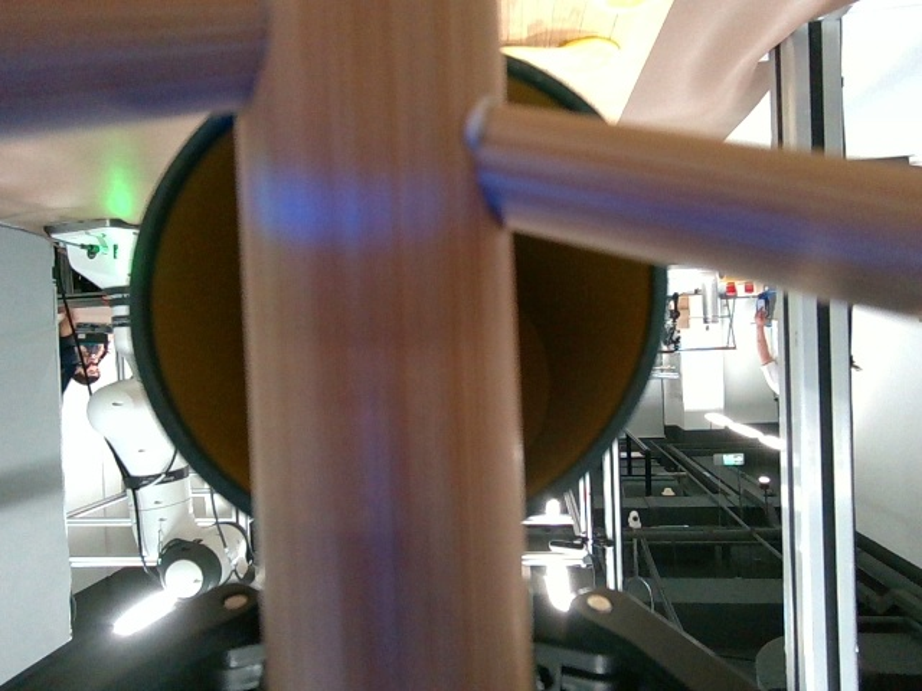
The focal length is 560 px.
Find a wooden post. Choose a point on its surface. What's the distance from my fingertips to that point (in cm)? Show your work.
Where the fingertips would meet: at (430, 562), depth ≈ 16.4 cm
Wooden post: at (385, 442), depth ≈ 7.3 cm
Forward = object depth - fingertip depth = 7.3 - 16.4 = -9.1 cm
Right of the fingertips ≈ 0.0 cm
Down from the fingertips ≈ -5.0 cm
Distance = √(forward² + right² + down²) = √((-9.1)² + 0.0² + (-5.0)²) = 10.4 cm
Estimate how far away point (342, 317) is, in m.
0.072
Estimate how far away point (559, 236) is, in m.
0.072
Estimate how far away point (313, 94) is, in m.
0.069
